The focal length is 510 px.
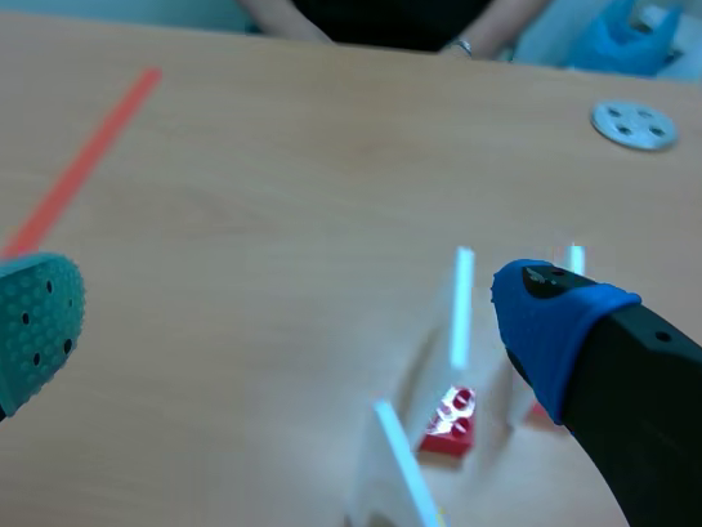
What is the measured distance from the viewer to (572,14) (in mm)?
1118

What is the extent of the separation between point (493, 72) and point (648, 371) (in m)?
0.56

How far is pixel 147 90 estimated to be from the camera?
508 mm

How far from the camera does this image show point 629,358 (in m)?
0.08

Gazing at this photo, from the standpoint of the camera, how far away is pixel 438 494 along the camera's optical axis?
0.27 m

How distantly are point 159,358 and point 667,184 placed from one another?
44.1 cm

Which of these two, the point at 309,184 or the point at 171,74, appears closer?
the point at 309,184

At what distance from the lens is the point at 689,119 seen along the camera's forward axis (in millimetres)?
528

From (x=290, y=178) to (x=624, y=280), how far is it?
0.27 metres

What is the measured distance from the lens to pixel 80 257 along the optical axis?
35.7 cm

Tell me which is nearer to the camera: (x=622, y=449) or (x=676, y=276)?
(x=622, y=449)

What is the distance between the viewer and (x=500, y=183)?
1.457 feet

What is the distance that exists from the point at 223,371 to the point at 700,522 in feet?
0.89

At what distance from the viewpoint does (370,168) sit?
0.45m

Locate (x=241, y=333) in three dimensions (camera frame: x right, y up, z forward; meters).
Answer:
(-0.071, -0.045, 0.325)

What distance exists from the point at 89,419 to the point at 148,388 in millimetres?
35

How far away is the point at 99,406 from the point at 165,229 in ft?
0.47

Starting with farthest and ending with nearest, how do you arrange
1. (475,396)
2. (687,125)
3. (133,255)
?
(687,125), (133,255), (475,396)

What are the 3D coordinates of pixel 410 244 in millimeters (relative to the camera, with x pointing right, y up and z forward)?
(45, 15, 388)

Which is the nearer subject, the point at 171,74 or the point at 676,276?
the point at 676,276

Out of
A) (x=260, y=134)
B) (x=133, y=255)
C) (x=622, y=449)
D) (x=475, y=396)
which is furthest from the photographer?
(x=260, y=134)

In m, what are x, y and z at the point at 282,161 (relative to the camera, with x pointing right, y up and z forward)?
(-0.061, 0.090, 0.444)

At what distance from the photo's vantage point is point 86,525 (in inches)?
9.61
